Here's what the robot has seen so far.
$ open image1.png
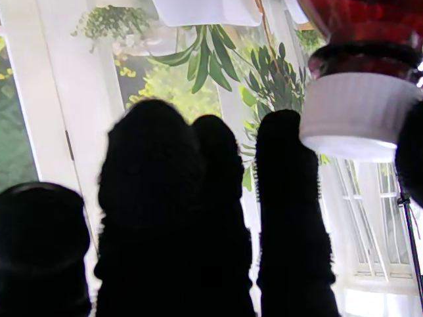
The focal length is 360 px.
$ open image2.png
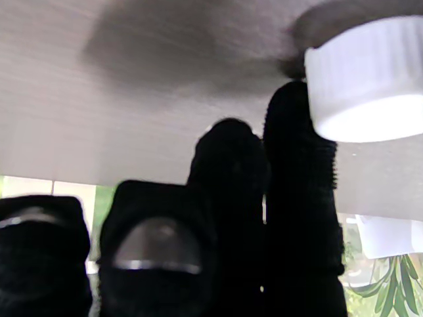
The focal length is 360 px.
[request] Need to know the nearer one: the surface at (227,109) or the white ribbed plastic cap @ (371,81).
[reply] white ribbed plastic cap @ (371,81)
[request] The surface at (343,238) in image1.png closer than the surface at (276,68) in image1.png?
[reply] no
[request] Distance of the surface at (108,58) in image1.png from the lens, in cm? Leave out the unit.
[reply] 49.1
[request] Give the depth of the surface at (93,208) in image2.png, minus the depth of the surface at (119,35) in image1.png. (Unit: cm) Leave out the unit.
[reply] -14.0
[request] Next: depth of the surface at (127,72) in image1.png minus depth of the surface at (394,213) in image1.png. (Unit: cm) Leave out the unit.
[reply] -65.5
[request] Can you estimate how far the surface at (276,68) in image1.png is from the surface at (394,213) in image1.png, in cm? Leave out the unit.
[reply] 68.4
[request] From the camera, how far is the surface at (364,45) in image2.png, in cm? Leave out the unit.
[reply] 7.4
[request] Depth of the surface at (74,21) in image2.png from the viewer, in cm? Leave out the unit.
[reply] 7.4
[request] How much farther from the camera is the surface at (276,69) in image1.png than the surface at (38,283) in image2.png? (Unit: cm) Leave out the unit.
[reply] 72.0
